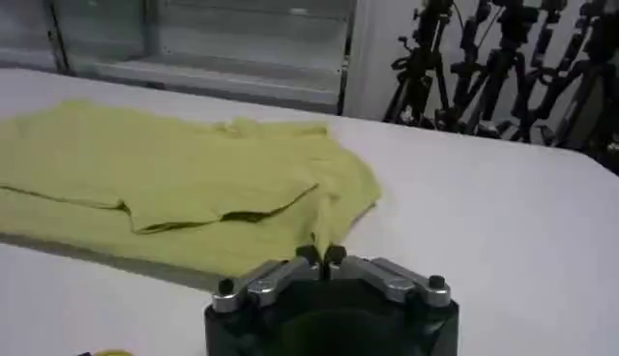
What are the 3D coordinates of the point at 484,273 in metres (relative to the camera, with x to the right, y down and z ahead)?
(0.157, 0.082, 0.285)

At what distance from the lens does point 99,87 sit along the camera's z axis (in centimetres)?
68.6

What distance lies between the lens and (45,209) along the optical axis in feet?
0.968

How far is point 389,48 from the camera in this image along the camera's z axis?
54.28 inches

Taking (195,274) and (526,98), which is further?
(526,98)

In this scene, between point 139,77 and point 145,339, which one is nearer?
point 145,339

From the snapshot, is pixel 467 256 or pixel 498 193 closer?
pixel 467 256

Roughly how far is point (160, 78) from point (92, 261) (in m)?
1.034

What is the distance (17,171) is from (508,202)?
576 millimetres

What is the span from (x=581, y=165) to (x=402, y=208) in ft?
1.187

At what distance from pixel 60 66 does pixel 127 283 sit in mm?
1185

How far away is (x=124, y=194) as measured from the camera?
12.61 inches

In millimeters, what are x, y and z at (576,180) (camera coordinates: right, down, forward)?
(389, -3, 456)

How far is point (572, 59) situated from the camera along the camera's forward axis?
114.5cm

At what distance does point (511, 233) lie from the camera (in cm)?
34.0

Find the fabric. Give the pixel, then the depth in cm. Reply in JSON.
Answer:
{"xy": [194, 194], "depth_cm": 32.8}

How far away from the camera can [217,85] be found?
110.0cm

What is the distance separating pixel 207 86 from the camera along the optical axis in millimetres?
1107
